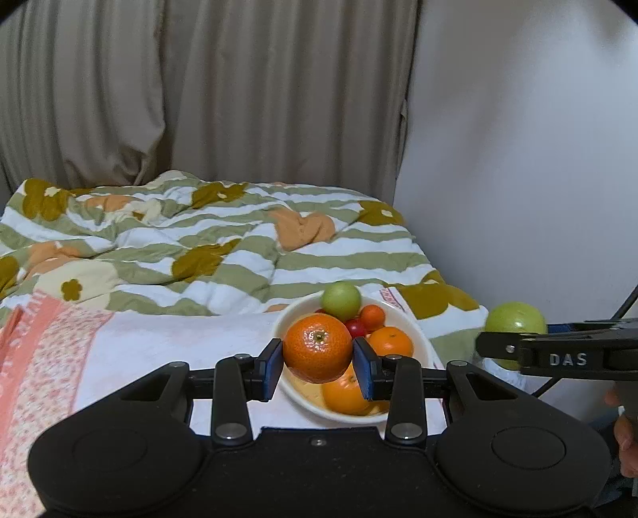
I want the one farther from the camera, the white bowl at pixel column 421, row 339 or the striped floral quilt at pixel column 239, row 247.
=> striped floral quilt
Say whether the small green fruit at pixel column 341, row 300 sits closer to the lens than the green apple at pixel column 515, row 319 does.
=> No.
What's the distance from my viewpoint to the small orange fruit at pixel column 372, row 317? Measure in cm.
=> 38.8
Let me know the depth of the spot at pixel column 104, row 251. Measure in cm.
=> 75.7
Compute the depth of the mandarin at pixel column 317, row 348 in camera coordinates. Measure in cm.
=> 13.2
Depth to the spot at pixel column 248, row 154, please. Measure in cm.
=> 130.4
